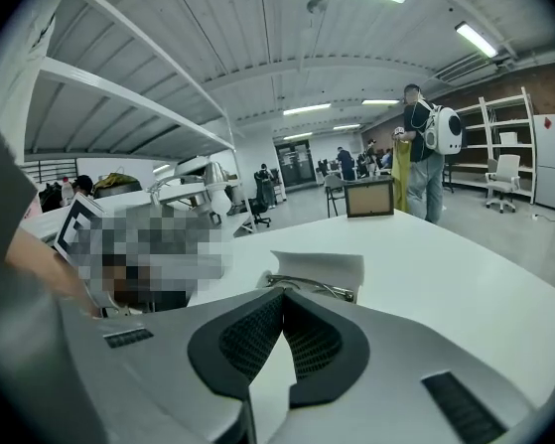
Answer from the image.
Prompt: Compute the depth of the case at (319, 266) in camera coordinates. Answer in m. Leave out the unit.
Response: 0.224

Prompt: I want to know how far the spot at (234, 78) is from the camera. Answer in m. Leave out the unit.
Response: 1.766

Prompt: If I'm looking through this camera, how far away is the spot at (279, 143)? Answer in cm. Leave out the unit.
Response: 439.3

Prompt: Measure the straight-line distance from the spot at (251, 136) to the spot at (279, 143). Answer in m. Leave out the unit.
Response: 0.899

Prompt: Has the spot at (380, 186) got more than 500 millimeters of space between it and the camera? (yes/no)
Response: no

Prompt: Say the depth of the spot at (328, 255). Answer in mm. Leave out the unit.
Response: 206

